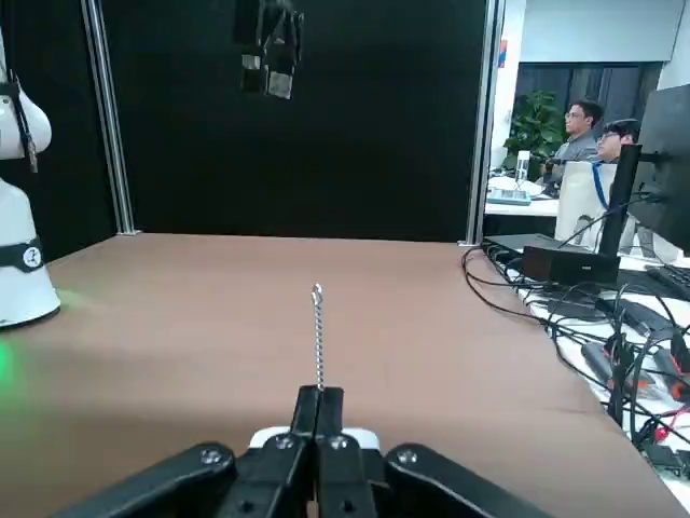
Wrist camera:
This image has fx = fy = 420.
Let me know the depth of the surface at [622, 229]. Measure in cm. Digits only.

106.8

Let me know the depth of the surface at [486, 171]. Measure in cm. Digits only.

130.6

Let me know the depth of the surface at [159, 275]. Measure in cm. Digits only.

102.6

Let me know the depth of the surface at [56, 482]. Measure in cm. Digits only.

42.4

Let me know the depth of the surface at [456, 149]. Measure in cm. Digits only.

129.4

Let me know the depth of the surface at [569, 201]. Measure in cm. Digits only.

145.0

is the surface at [408, 491] further away than 17 cm from cam
(yes/no)

no

